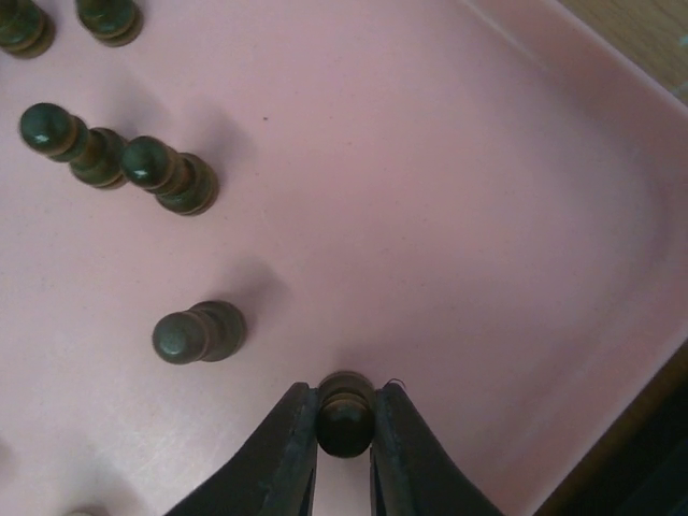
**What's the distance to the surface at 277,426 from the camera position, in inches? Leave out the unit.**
2.6

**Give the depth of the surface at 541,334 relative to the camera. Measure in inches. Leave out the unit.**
4.1

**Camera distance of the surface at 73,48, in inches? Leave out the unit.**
4.6

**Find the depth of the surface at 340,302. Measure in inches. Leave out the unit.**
4.3

